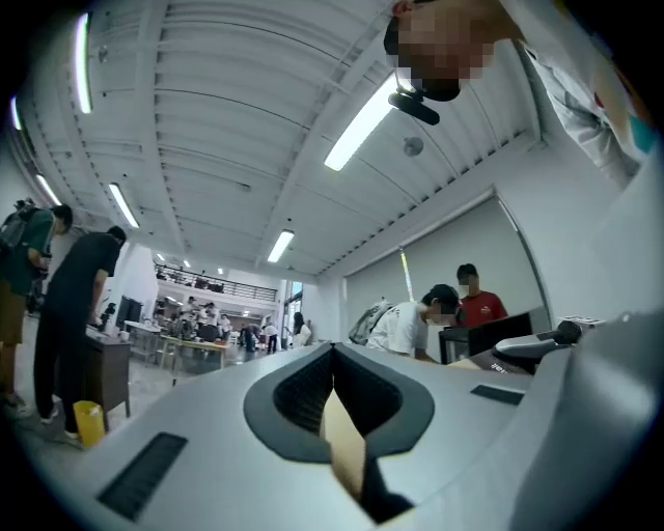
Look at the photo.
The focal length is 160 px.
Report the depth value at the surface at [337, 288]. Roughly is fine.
The depth is 3.8m.
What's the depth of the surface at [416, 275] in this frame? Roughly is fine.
Close to 2.4m.
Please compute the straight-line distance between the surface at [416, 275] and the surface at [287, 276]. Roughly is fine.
I get 3.2m.
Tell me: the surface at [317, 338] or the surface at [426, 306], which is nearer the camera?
Going with the surface at [426, 306].
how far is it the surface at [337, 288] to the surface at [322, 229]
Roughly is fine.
Looks like 1.6m.
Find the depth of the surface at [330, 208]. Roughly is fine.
About 2.3m.
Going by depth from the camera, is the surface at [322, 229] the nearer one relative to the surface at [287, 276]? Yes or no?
Yes.
